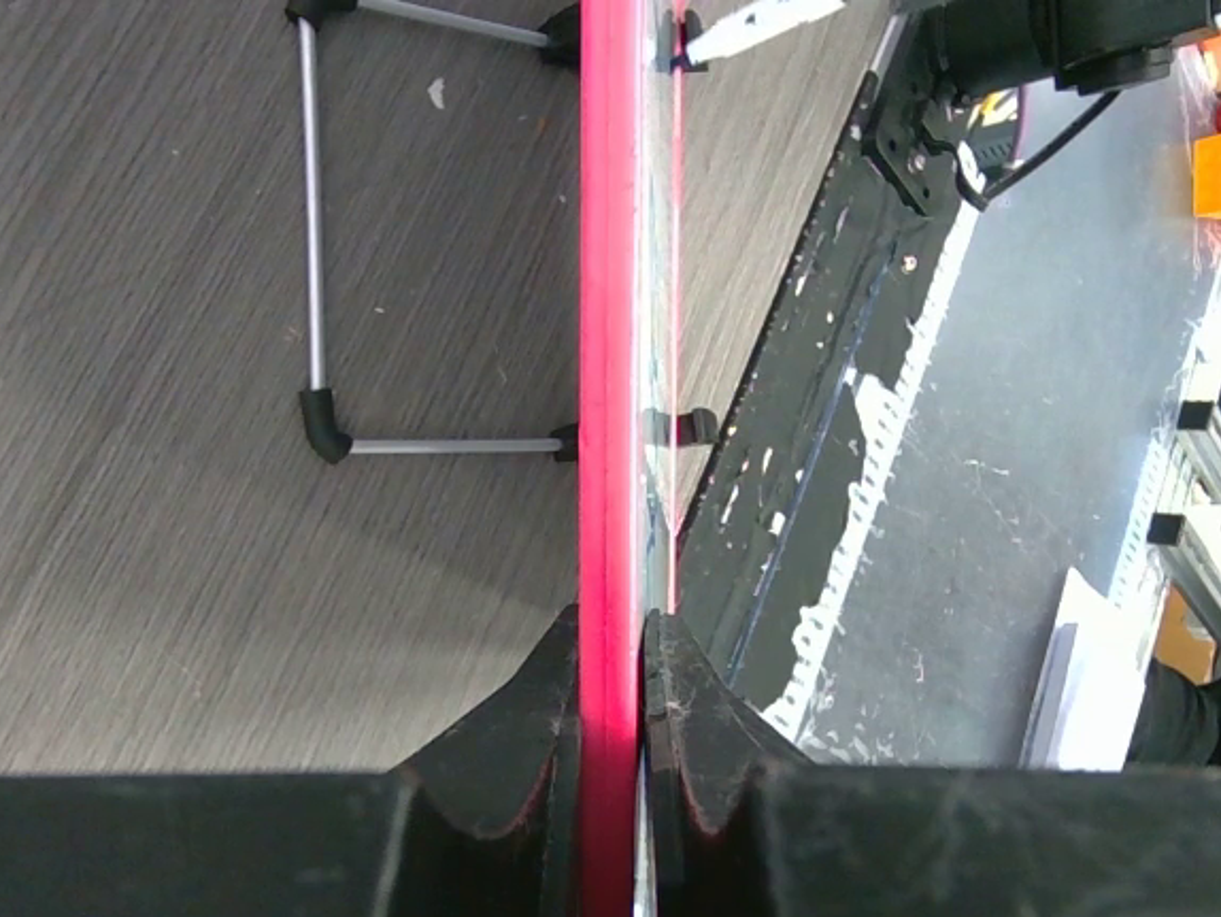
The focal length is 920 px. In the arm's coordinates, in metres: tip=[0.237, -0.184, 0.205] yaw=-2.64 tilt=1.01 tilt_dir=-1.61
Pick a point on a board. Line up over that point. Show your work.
Board: at (626, 352)
Spot straight below the gripper: (242, 544)
Offset right in the picture ≈ -0.033 m (measured in the arm's xy plane; from this camera angle, the point appears right of the landing spot)
Offset up in the picture ≈ 0.038 m
Picture right, in the arm's axes = (cos(yaw), sin(yaw)) = (cos(-2.64), sin(-2.64)) = (-0.877, -0.481)
Picture up, in the arm's axes = (-sin(yaw), cos(yaw)) = (0.481, -0.877)
Move = offset right * picture right + offset up * picture up = -0.033 * (-0.877, -0.481) + 0.038 * (0.481, -0.877) = (0.047, -0.017) m
Goal = tip + move = (0.237, -0.184) + (0.047, -0.017) = (0.284, -0.201) m
Length of the move = sqrt(0.047^2 + (-0.017)^2) = 0.050 m
Already lined up (within 0.02 m)? 0.050 >= 0.02, so no
